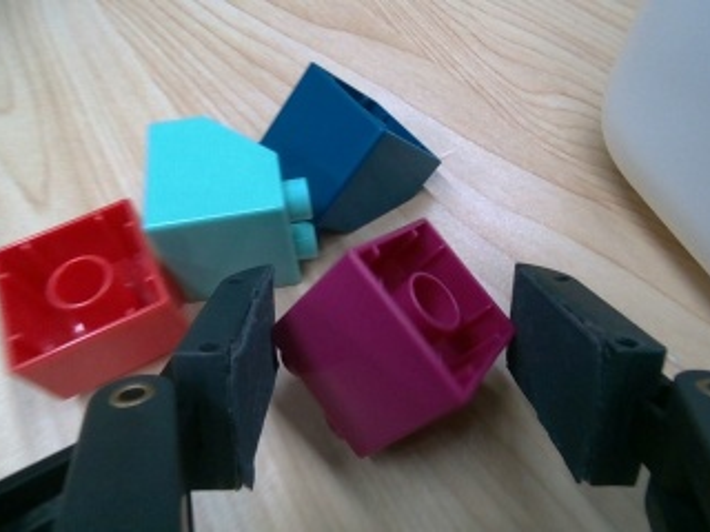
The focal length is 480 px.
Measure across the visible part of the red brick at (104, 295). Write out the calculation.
Actual span ≈ 3.2 cm
Opposite edges: (5, 335), (162, 273)
Span in the image = √((162 - 5)² + (335 - 273)²) = 169 px
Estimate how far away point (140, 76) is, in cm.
16.9
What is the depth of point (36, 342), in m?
0.10
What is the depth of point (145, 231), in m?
0.10
